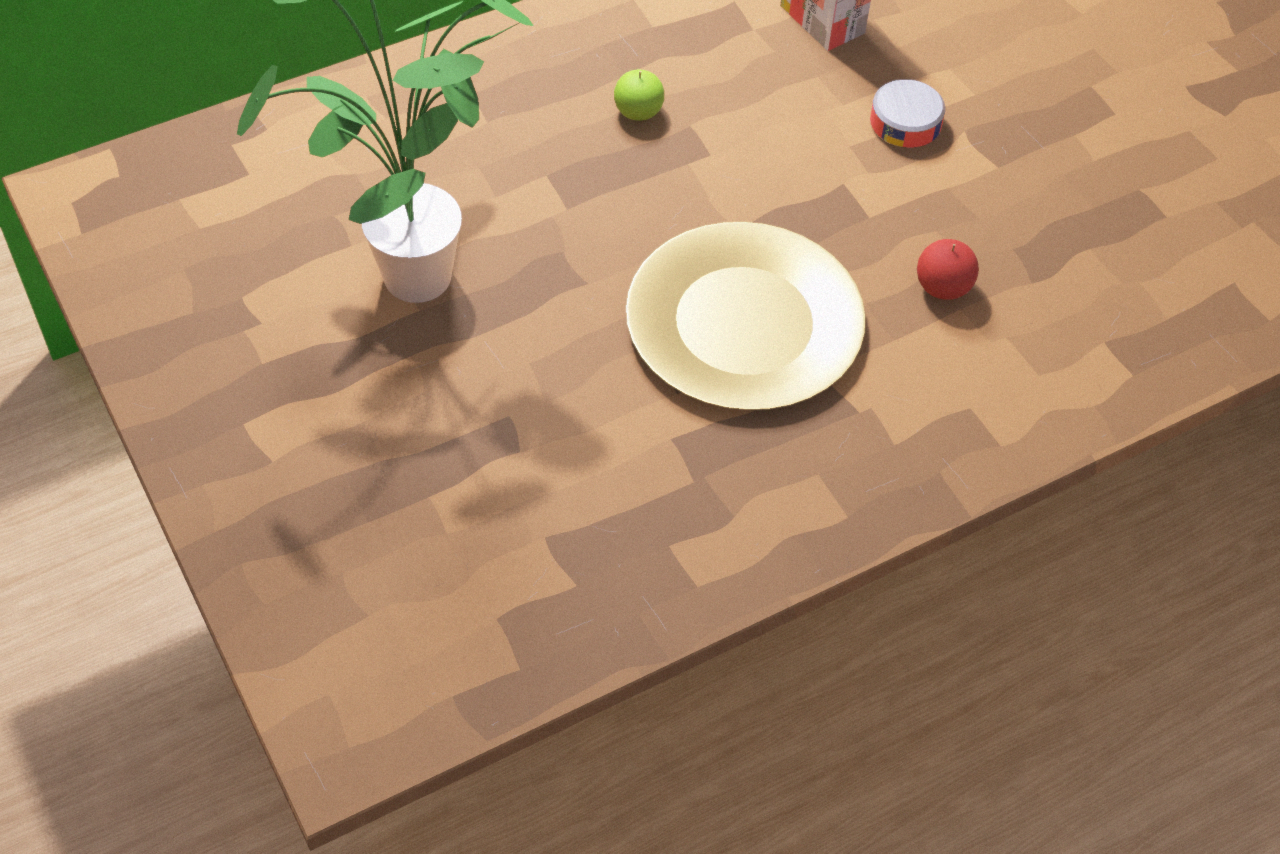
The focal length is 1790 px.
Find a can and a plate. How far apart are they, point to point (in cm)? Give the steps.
Can: at (907, 113), depth ≈ 209.0 cm
Plate: at (745, 315), depth ≈ 194.9 cm
Offset in the image plane ≈ 31.4 cm
Depth offset = 209.0 - 194.9 = 14.1 cm
Straight-line distance = √(offset in the image plane² + depth offset²) = √(31.4² + 14.1²) = 34.4 cm
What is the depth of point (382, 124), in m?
2.10
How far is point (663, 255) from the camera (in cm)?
197.9
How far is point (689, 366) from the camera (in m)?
1.90
